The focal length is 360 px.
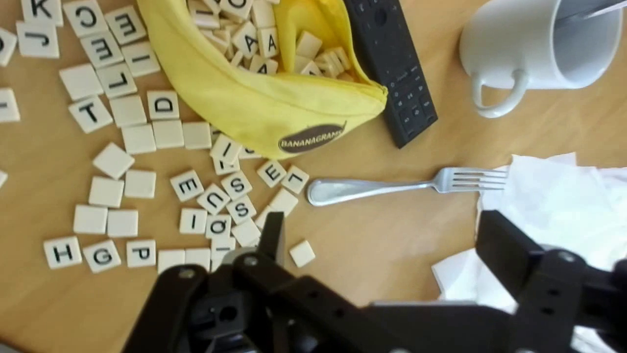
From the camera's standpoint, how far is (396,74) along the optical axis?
0.300 m

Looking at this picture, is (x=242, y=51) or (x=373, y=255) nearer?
(x=242, y=51)

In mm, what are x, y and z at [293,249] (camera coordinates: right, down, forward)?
(-20, 63, 320)

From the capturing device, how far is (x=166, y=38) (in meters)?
0.213

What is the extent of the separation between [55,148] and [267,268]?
0.656 ft

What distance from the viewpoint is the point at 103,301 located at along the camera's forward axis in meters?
0.266

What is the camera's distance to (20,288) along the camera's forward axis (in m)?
0.242

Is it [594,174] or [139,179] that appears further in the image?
[594,174]

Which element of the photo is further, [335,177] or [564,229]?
[564,229]

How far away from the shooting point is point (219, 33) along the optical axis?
241 millimetres

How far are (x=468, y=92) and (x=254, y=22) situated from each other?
0.228 meters

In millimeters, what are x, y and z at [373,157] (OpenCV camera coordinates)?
(54, -20, 334)

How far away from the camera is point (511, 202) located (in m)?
0.415

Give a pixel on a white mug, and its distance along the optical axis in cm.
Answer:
[509, 49], 27.2 cm

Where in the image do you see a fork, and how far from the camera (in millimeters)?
(372, 190), 336 millimeters

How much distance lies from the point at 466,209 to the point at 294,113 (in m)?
0.251

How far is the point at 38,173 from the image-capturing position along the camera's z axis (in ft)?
0.759

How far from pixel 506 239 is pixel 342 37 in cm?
19.6

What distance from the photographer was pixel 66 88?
0.225m

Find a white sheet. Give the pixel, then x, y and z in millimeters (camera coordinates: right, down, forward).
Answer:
[548, 205], at (279, 32, 430)

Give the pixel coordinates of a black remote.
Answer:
(407, 83)
